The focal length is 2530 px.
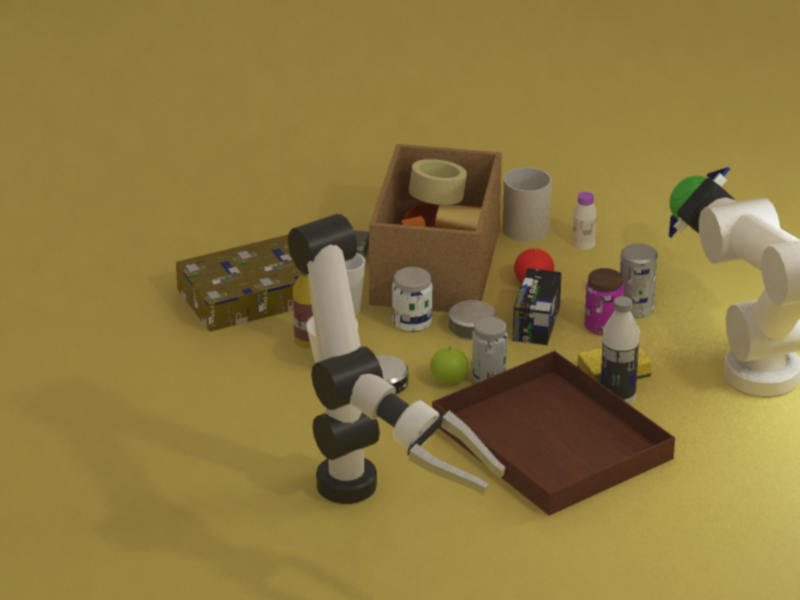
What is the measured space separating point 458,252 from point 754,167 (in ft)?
2.667

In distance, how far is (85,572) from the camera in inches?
155.68

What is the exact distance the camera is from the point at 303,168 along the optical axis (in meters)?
5.022

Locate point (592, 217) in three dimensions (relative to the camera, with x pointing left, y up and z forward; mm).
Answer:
(-360, 154, 4734)

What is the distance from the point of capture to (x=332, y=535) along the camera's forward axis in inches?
158.84

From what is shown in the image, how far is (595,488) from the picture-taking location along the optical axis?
4119 mm

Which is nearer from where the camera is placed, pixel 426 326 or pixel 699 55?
pixel 426 326

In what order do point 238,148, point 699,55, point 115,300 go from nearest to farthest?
point 115,300 < point 238,148 < point 699,55

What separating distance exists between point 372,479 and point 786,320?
0.753m

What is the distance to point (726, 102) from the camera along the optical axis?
525.8 cm

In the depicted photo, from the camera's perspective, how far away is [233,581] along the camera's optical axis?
3.937m

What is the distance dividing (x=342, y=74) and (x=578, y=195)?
32.53 inches

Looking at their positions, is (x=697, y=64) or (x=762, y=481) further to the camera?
(x=697, y=64)

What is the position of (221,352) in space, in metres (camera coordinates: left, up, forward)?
(0.315, -0.093, 4.472)

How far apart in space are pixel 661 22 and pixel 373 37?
2.090 feet

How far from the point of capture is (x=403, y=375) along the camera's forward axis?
435.5 cm

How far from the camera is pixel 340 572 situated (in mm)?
3956
